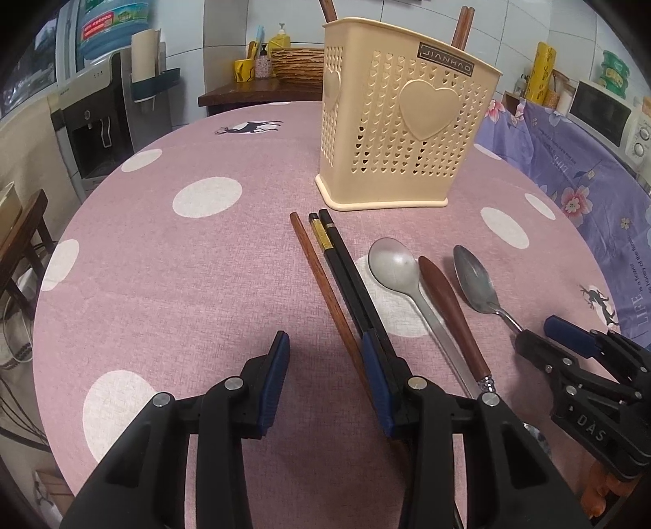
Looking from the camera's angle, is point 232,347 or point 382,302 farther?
point 382,302

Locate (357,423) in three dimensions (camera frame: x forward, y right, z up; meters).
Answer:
(0.104, 0.015, -0.073)

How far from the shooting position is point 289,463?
89 mm

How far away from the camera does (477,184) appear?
287mm

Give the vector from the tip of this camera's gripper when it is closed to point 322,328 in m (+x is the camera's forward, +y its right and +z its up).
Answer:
(0.006, -0.002, 0.004)

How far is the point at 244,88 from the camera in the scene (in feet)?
2.067

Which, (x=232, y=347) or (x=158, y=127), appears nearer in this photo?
(x=232, y=347)

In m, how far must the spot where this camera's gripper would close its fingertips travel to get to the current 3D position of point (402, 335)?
0.045

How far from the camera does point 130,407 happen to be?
90 mm

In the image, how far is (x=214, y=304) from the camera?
0.138 meters

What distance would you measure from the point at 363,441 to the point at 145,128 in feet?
3.071

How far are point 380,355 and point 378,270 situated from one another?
0.070 metres

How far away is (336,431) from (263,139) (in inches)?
13.35

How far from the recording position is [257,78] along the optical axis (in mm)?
772

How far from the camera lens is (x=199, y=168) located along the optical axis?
0.242 m

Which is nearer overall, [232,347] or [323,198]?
[232,347]

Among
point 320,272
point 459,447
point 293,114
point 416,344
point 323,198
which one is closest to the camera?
point 459,447

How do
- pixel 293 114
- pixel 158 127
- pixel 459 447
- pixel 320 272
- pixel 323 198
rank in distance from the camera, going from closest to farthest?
pixel 459 447 → pixel 320 272 → pixel 323 198 → pixel 293 114 → pixel 158 127

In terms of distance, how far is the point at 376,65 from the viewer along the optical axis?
4.42 inches

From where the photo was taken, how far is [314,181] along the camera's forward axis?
23.4 cm

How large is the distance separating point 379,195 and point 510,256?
144mm

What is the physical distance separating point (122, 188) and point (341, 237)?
27.4 centimetres

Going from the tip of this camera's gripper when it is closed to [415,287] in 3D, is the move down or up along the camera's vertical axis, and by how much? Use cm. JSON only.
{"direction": "up", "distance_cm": 2.6}

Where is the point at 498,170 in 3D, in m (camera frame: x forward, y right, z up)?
(0.351, 0.317, 0.189)

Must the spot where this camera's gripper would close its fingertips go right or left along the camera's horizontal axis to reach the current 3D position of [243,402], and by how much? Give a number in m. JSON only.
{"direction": "left", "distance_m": 0.028}

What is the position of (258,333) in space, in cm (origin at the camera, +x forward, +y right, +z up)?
(13.0, -3.7, -3.3)

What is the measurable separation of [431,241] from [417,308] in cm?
7.3
